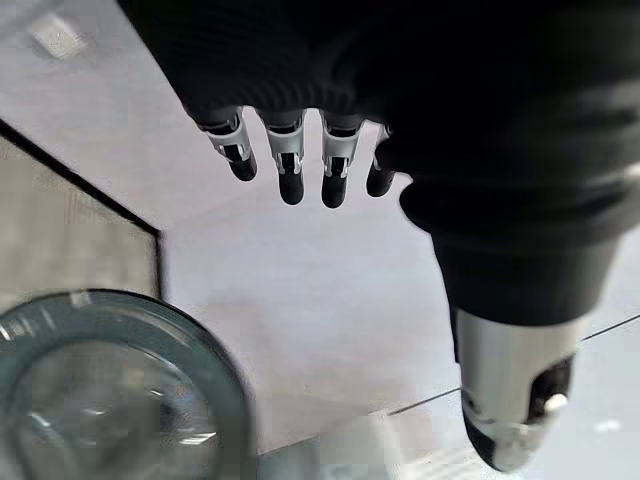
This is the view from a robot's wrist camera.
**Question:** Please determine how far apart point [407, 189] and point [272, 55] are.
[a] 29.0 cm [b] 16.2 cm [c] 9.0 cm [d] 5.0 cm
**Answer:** [d] 5.0 cm

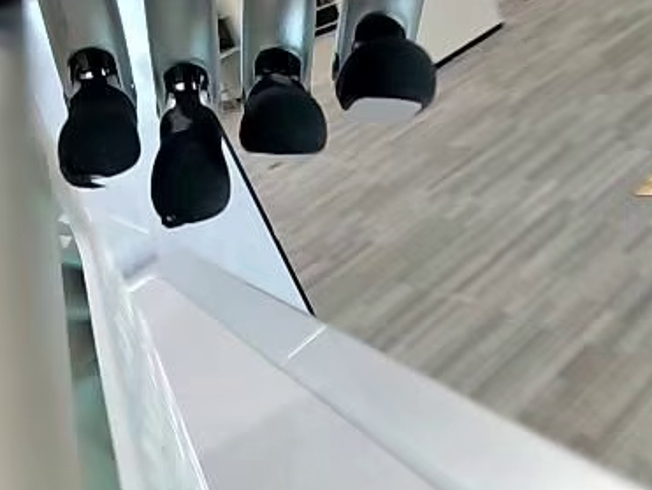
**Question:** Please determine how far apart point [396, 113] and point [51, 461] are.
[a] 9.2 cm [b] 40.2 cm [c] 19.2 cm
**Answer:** [a] 9.2 cm

